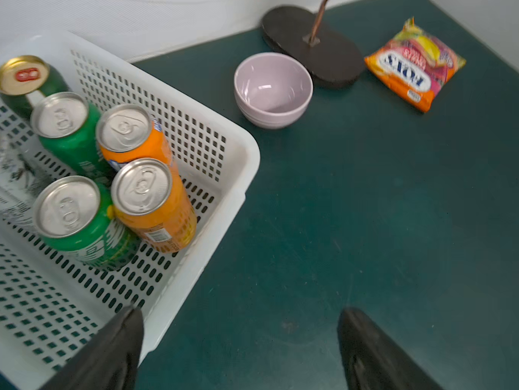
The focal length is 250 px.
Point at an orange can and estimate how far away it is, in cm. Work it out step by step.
Position in the image: (129, 136)
Endpoints: (104, 157), (163, 134)
Apparent size = √((163 − 104)² + (157 − 134)²) = 63 px
True size ≈ 5.9 cm
Distance = focal length × true size ÷ apparent size = 250 × 5.9 ÷ 63 = 23.4 cm
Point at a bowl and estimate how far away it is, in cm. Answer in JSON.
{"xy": [274, 84], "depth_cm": 39.6}
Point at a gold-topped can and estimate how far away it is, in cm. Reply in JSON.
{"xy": [26, 79], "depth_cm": 26.6}
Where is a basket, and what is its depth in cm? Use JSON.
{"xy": [26, 303], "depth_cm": 23.5}
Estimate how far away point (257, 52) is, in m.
0.472
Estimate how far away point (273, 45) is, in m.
0.463
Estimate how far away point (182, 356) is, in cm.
27.1
